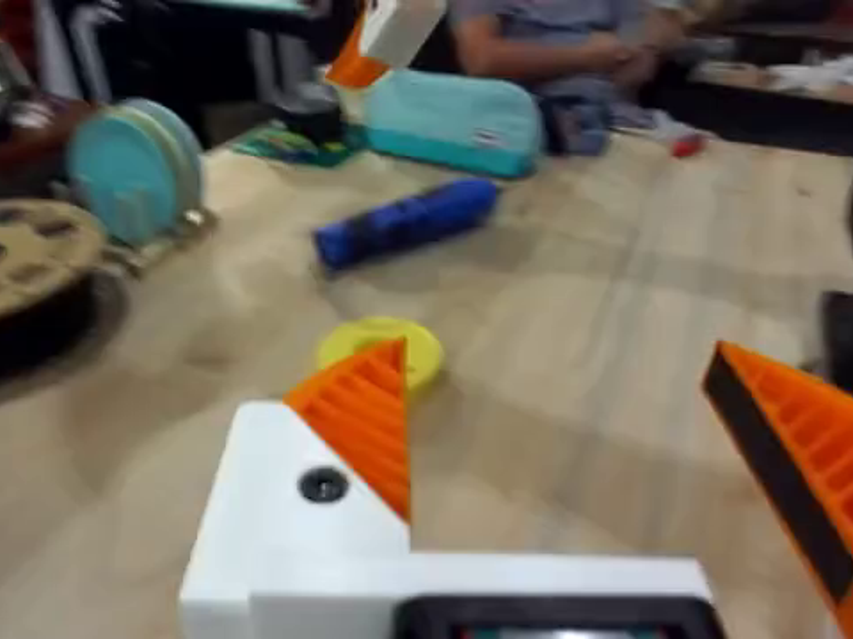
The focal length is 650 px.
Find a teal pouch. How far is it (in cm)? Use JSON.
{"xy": [452, 121], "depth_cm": 78.2}
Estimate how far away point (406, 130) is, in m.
0.813
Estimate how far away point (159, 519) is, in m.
0.368
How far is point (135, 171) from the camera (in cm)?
59.3
